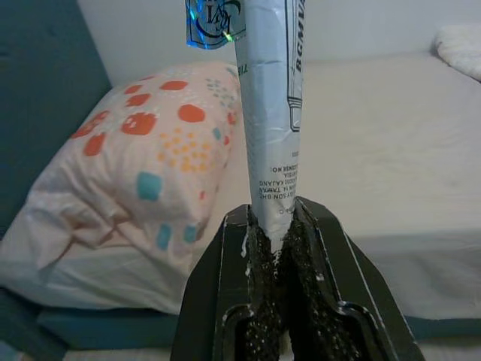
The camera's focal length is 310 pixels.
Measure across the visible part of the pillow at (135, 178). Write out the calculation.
Real span ≈ 31.5 cm
Edges: (58, 153), (213, 203)
Span in pixels = √((213 − 58)² + (203 − 153)²) = 163 px
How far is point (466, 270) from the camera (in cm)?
55.8
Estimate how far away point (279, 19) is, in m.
0.066
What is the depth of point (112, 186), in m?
0.544
